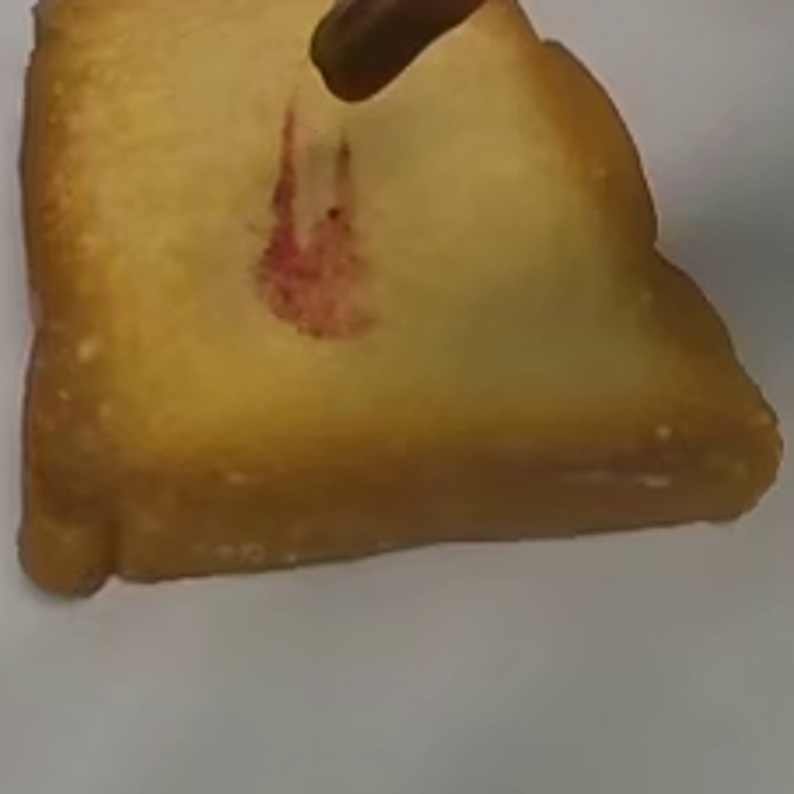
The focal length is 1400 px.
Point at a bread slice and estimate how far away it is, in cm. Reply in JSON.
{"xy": [393, 320], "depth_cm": 22.1}
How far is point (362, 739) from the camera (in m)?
0.188
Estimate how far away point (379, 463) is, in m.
0.205
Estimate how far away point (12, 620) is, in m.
0.192
